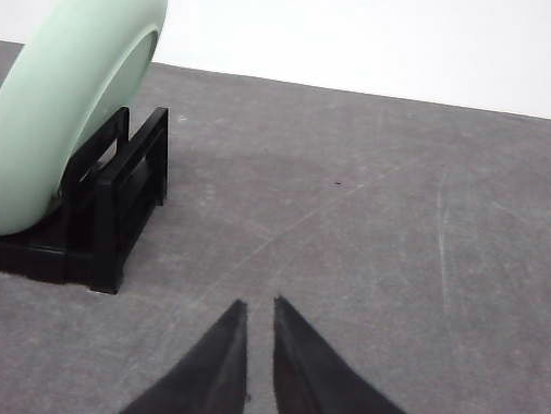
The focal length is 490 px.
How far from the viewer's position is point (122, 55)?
24.9 cm

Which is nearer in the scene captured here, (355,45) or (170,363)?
(170,363)

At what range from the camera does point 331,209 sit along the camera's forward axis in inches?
16.55

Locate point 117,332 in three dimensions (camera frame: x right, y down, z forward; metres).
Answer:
(-0.089, 0.070, 0.275)

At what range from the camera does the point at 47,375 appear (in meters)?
0.245

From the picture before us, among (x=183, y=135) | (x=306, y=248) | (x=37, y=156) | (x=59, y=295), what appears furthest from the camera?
(x=183, y=135)

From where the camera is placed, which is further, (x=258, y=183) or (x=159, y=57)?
(x=159, y=57)

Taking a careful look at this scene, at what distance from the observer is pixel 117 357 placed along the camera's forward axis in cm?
26.0

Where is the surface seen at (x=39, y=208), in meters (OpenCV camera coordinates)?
(-0.129, 0.001, 0.266)

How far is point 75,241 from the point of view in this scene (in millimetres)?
297

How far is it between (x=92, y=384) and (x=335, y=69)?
56.3 cm

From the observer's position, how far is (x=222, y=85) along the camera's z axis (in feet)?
2.153

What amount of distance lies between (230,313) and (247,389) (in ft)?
0.508

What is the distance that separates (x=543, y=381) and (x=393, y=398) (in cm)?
9.5

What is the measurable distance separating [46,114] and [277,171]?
0.879 ft

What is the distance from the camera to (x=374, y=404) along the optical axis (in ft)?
0.258

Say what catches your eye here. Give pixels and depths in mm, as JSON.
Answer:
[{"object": "green plate", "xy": [65, 102], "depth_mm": 225}]

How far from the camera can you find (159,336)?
27.7 cm
